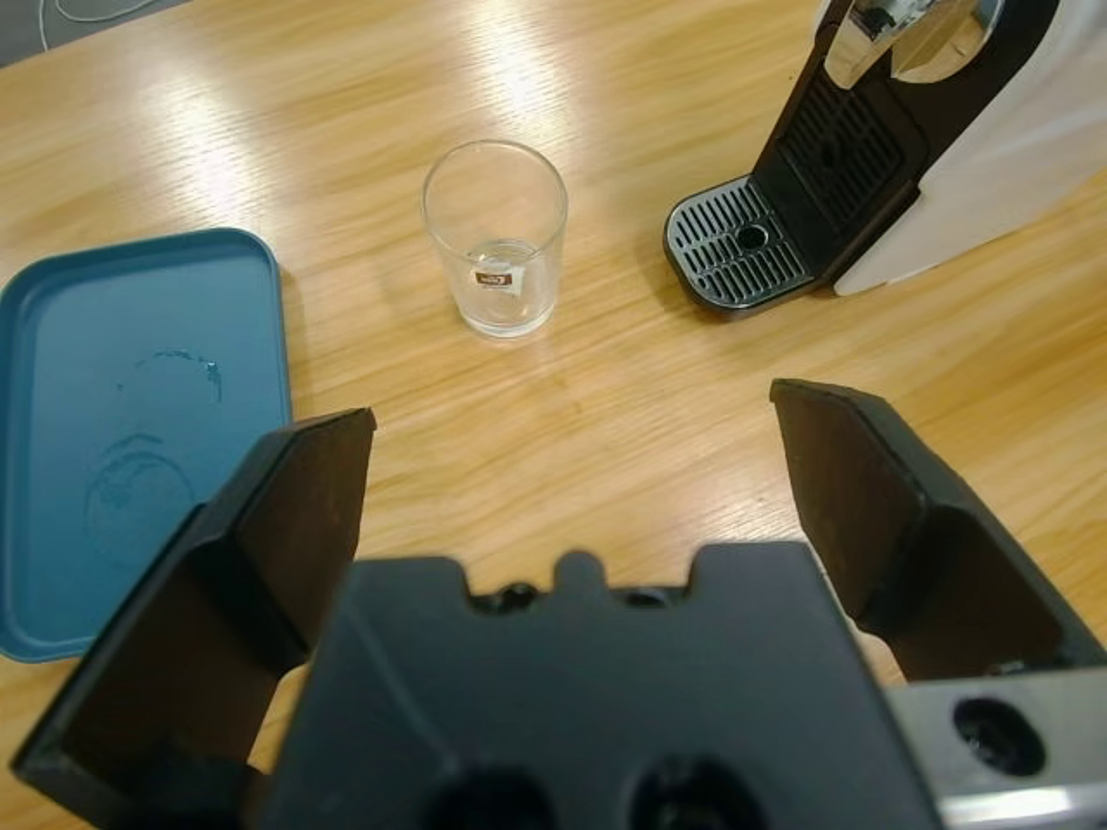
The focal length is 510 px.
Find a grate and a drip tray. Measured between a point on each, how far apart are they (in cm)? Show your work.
Grate: pixel (843, 154), depth ≈ 26.1 cm
Drip tray: pixel (735, 260), depth ≈ 31.6 cm
Difference across the image ≈ 5.0 cm
Depth difference = 31.6 - 26.1 = 5.5 cm
Distance = √(difference across the image² + depth difference²) = √(5.0² + 5.5²) = 7.4 cm
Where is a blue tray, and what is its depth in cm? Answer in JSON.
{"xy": [144, 370], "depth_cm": 30.1}
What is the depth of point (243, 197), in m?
0.34
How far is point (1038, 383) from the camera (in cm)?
33.6
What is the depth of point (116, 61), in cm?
35.9
